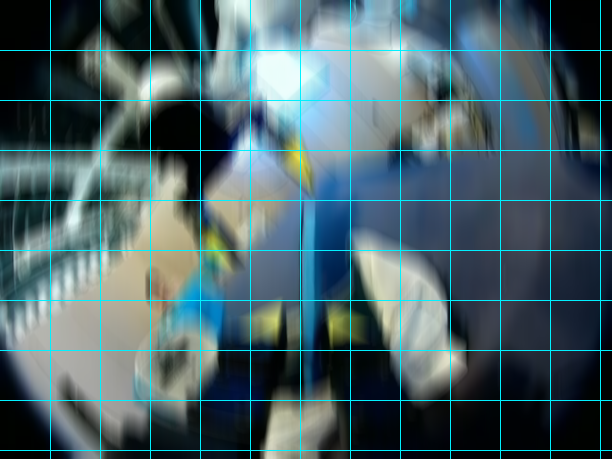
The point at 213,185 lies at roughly 2.0 m from the camera.
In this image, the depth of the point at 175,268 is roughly 2.3 m.
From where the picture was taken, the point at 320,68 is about 1.2 m away.
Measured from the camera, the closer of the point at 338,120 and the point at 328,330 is the point at 328,330.
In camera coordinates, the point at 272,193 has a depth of 2.1 m.
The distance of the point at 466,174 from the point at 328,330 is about 0.3 m.
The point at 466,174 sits 0.2 m from the camera.
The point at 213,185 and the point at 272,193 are 0.7 m apart.
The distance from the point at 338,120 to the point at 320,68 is 0.8 m.
